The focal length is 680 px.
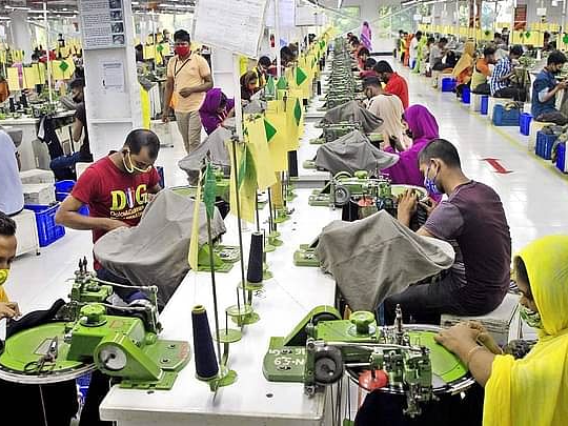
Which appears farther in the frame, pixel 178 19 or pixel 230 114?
pixel 178 19

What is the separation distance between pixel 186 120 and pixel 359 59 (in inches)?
263

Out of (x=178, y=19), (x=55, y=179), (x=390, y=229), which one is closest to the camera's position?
(x=390, y=229)

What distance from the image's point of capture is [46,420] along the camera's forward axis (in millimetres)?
2294

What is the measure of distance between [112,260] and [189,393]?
111 centimetres

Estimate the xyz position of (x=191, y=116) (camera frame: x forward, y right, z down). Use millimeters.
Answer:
(8068, -1095, -1151)

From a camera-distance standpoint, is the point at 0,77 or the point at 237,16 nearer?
the point at 237,16

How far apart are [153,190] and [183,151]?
19.5 ft

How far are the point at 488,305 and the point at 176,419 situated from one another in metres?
1.90

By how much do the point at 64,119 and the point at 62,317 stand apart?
7.15 metres

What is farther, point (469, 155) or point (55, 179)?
point (469, 155)

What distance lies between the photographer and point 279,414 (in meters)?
1.89

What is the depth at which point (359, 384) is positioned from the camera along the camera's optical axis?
194 centimetres

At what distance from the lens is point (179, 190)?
3.95 meters

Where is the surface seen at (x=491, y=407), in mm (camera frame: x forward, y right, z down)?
(1788, 541, 507)

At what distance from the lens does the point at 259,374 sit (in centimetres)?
209

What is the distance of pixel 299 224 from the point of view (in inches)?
147

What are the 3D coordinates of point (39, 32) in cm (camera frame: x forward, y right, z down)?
(2302, -835, -618)

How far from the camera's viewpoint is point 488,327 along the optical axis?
327cm

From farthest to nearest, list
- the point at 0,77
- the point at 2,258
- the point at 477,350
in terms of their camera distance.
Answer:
1. the point at 0,77
2. the point at 2,258
3. the point at 477,350

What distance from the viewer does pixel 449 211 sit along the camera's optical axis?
312cm

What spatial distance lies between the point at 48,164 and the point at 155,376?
22.7 ft

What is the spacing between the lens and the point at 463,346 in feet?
6.71
